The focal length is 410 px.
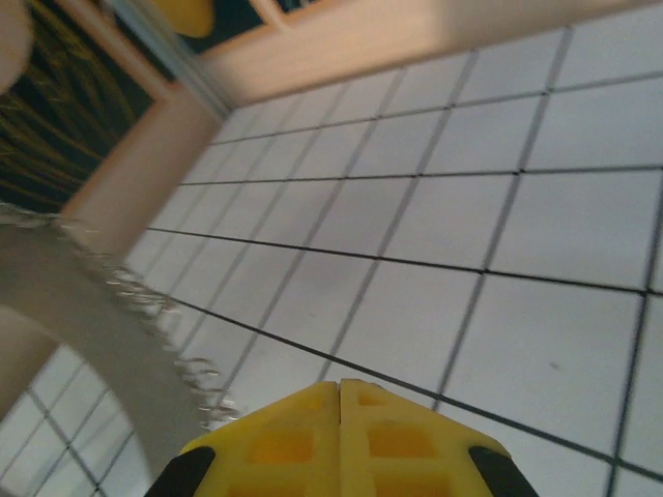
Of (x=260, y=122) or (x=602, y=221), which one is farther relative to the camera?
(x=260, y=122)

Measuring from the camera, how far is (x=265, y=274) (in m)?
0.456

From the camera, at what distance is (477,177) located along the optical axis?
14.54 inches

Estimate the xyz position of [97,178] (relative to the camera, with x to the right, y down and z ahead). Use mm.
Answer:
(-406, -129, 706)

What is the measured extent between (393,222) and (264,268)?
159 mm

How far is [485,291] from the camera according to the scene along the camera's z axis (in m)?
0.301

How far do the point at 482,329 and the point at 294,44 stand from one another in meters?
0.548

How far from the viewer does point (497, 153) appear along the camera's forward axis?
0.373 m

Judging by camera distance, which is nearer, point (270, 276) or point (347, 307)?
point (347, 307)

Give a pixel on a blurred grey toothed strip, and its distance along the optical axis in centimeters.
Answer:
(98, 300), 18.6 centimeters

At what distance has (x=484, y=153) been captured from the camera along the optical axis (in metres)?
0.381

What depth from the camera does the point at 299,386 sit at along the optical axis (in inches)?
13.47

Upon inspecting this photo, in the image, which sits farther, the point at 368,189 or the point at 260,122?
the point at 260,122

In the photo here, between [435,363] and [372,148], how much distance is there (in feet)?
0.928

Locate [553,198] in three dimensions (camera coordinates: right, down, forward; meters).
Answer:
(0.172, -0.042, 0.314)

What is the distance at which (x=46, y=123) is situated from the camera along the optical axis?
2.126 ft

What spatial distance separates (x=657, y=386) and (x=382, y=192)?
0.279m

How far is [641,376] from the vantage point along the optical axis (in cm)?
22.1
